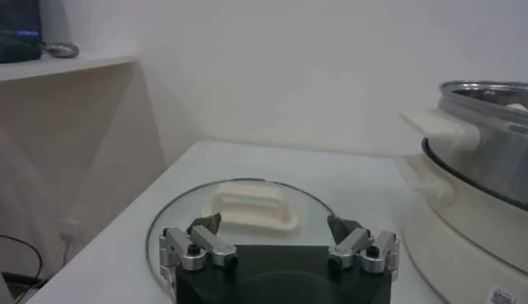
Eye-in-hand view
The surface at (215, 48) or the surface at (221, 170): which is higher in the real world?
the surface at (215, 48)
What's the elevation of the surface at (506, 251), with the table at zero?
roughly 10.8 centimeters
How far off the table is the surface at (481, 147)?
roughly 18.7 centimeters
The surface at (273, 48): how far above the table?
roughly 22.9 centimeters
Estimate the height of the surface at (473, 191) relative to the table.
roughly 14.8 centimeters
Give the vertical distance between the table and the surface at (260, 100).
roughly 11.1 centimeters
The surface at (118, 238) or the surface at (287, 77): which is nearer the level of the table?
the surface at (118, 238)
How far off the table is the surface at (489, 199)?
roughly 14.9 centimeters
